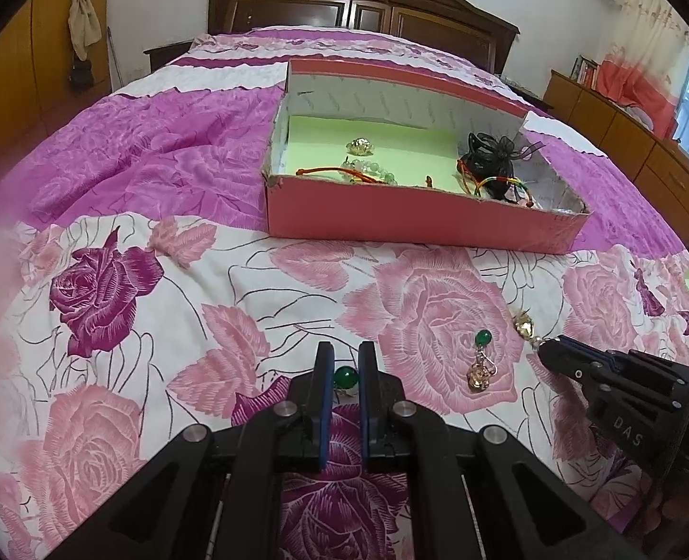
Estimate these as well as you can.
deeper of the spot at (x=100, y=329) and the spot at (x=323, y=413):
The spot at (x=100, y=329)
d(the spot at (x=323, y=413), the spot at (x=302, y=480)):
41 mm
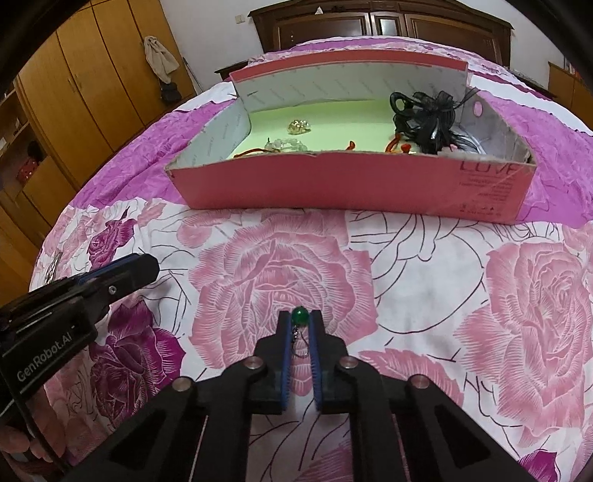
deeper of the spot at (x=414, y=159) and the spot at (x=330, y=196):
The spot at (x=330, y=196)
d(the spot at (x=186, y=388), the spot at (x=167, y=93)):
2349 mm
